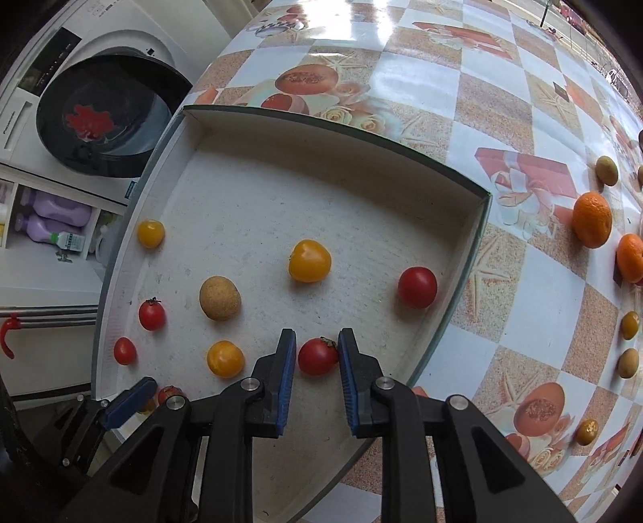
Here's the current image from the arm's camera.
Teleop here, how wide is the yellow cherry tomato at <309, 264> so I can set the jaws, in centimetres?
2.0

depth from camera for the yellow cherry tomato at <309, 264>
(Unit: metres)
0.117

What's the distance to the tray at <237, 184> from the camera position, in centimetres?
15.1

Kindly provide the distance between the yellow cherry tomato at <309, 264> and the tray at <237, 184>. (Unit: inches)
3.2

